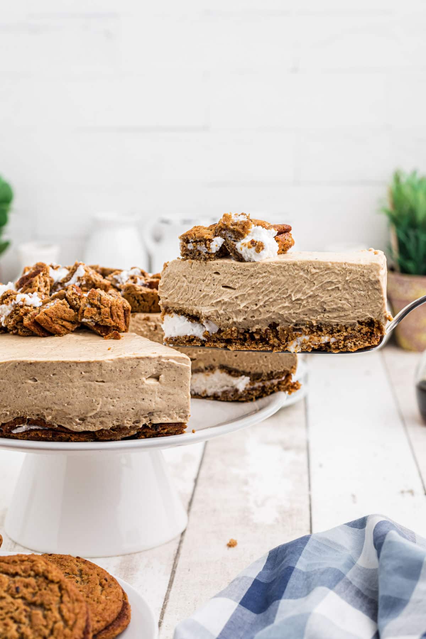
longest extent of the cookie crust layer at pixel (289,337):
10.5 cm
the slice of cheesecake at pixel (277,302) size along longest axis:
10.7 cm
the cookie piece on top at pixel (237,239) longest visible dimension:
5.3 cm
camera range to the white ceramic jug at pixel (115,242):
90.5 cm
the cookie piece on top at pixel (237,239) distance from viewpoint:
49.3 cm
